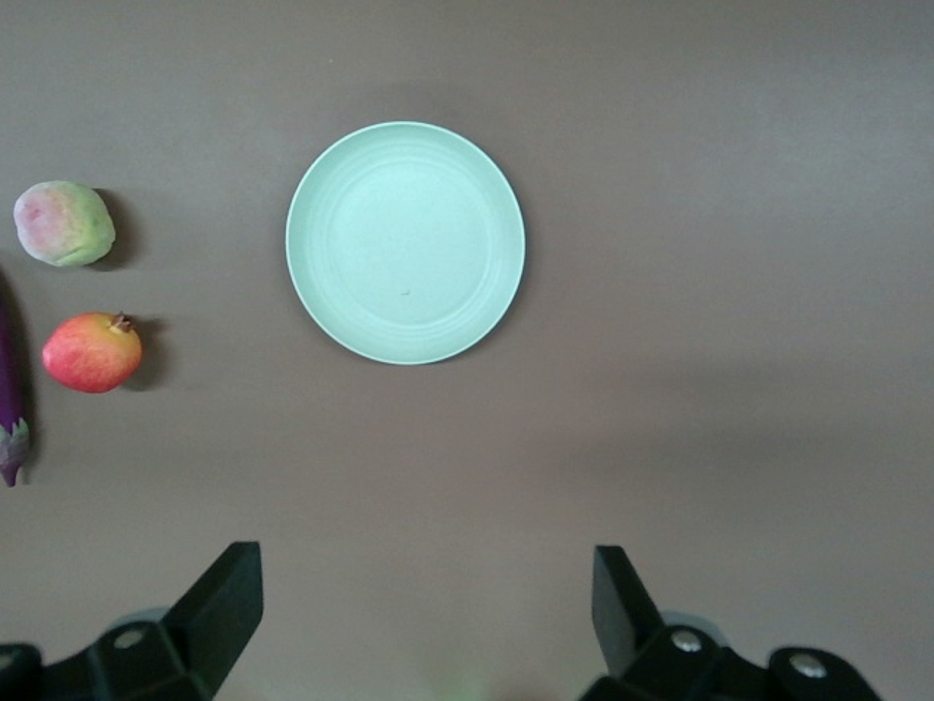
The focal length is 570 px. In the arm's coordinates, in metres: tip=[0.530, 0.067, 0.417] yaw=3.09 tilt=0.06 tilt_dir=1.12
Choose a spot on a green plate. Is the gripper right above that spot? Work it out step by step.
Green plate: at (406, 237)
Going straight down, the gripper lands at: (465, 344)
Offset right in the picture ≈ -0.056 m
Offset up in the picture ≈ 0.104 m
Picture right, in the arm's axes = (cos(yaw), sin(yaw)) = (cos(3.09), sin(3.09)) = (-0.999, 0.052)
Picture up, in the arm's axes = (-sin(yaw), cos(yaw)) = (-0.052, -0.999)
Move = offset right × picture right + offset up × picture up = -0.056 × (-0.999, 0.052) + 0.104 × (-0.052, -0.999) = (0.051, -0.107) m
New position = tip + move = (0.530, 0.067) + (0.051, -0.107) = (0.581, -0.040) m
Distance to move = √(0.051² + (-0.107)²) = 0.119 m
Lined up (within 0.02 m)? 0.119 ≥ 0.02, so no
